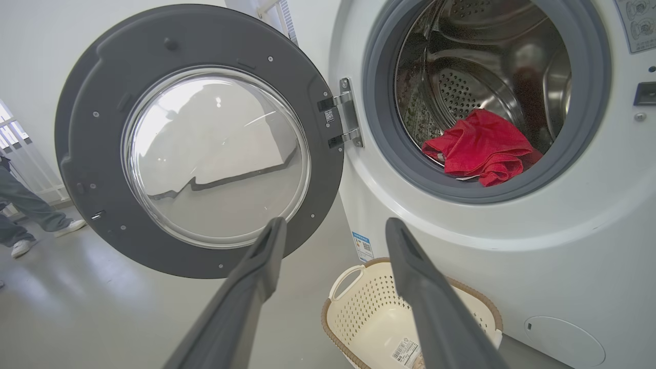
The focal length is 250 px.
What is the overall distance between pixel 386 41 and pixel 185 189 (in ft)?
1.216

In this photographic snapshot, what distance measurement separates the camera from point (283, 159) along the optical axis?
416 millimetres

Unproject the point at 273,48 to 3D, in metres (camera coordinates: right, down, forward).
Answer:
(-0.083, -0.200, 0.361)

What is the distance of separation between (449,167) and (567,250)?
19.2cm

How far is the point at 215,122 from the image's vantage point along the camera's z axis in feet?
1.188

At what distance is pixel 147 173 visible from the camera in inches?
13.70

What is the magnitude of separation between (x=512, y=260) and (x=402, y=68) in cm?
40.0

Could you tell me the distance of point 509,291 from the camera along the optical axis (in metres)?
0.377

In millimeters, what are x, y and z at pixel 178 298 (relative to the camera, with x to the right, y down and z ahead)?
(-480, 364, 763)

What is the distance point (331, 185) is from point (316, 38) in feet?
0.848

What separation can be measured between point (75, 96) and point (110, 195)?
13.6 centimetres

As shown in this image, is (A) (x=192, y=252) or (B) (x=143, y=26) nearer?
(B) (x=143, y=26)

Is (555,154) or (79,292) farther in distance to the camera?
(79,292)

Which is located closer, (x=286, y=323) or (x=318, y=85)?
(x=318, y=85)

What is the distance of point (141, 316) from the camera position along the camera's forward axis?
2.369 ft

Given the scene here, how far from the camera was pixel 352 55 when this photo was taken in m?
0.403

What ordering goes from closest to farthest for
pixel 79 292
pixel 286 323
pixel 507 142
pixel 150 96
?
pixel 150 96
pixel 507 142
pixel 286 323
pixel 79 292

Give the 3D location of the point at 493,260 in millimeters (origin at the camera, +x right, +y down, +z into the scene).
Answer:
(251, 118, 376)

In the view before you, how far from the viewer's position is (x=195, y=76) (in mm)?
340

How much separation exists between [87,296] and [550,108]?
1.532 metres

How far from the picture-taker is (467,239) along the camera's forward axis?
1.337ft

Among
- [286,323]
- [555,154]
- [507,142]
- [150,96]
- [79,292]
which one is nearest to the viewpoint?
[555,154]

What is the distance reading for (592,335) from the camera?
0.308 metres
